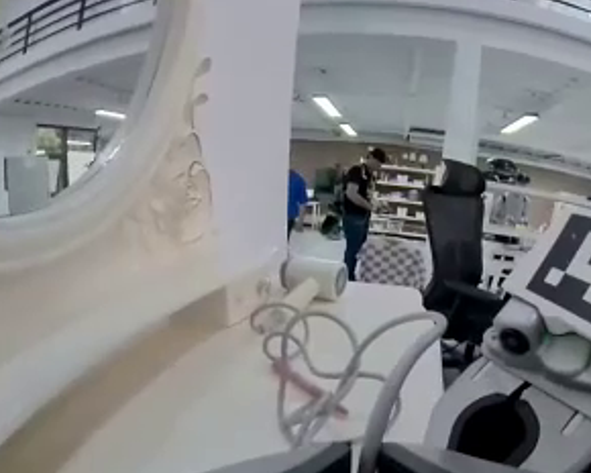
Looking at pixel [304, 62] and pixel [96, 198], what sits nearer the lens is pixel [96, 198].
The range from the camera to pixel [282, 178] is 1.09 metres.
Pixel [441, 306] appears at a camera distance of 1.27 metres.
